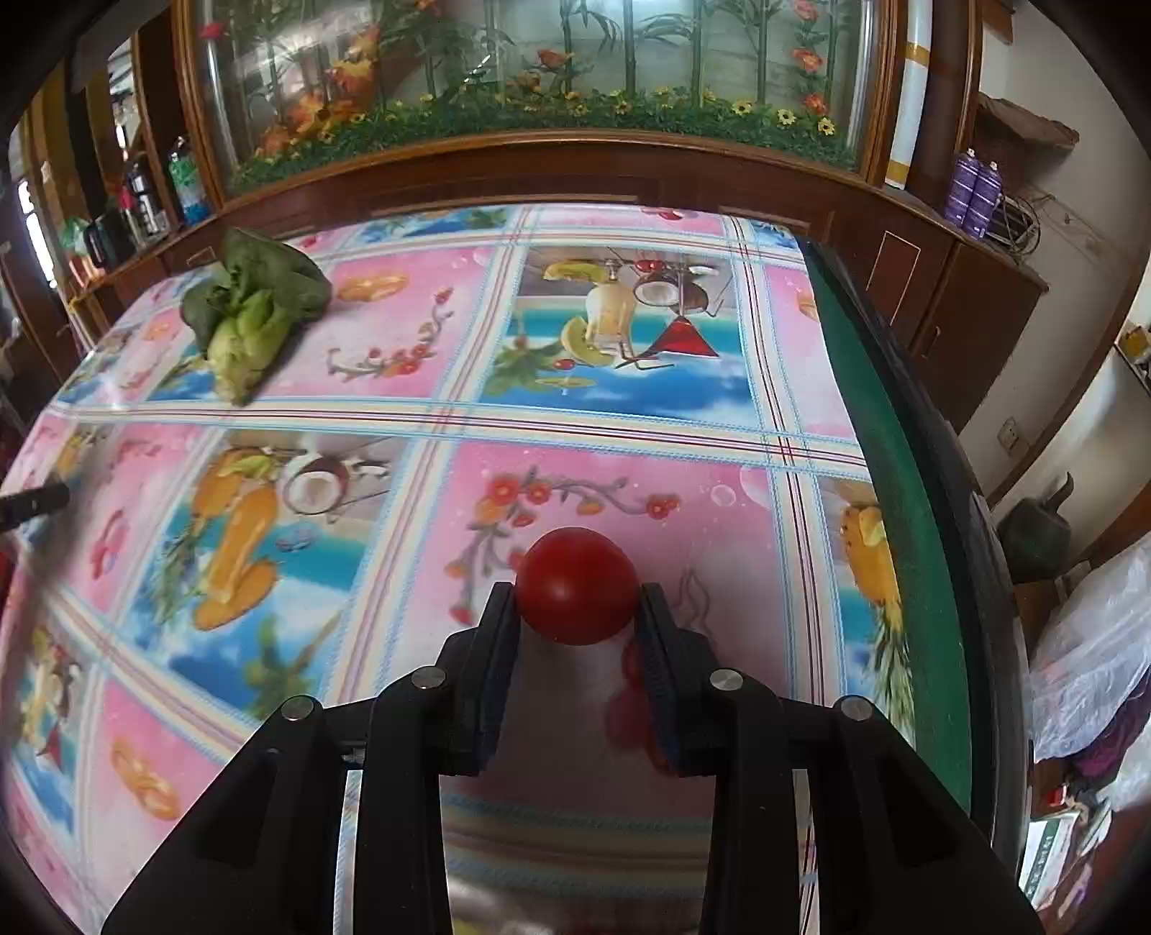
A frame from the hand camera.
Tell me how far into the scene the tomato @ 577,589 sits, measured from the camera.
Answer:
The depth is 105 mm.
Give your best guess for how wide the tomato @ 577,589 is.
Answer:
It's about 32 mm across.
